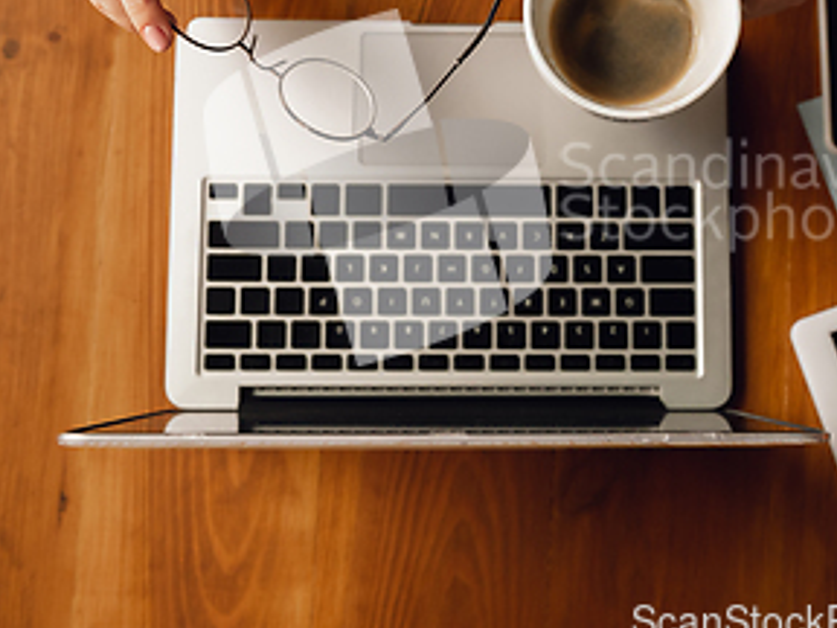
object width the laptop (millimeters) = 297
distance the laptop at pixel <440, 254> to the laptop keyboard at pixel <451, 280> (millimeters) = 15
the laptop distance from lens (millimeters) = 562
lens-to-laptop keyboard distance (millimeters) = 560
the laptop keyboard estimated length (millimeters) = 260
